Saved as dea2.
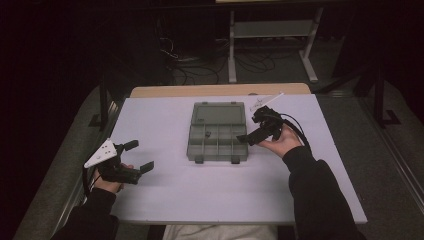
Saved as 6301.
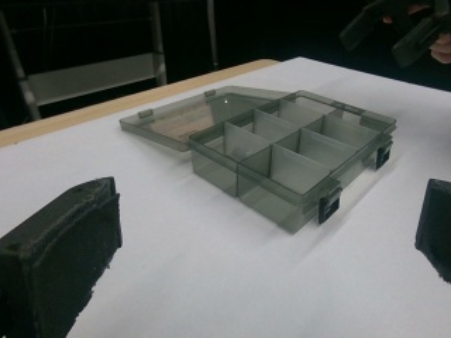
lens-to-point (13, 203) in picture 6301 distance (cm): 27.6
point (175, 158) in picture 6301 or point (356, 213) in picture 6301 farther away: point (175, 158) in picture 6301
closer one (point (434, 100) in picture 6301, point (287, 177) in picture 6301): point (287, 177) in picture 6301
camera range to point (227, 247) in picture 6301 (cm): 23.5
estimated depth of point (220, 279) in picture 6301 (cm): 21.1
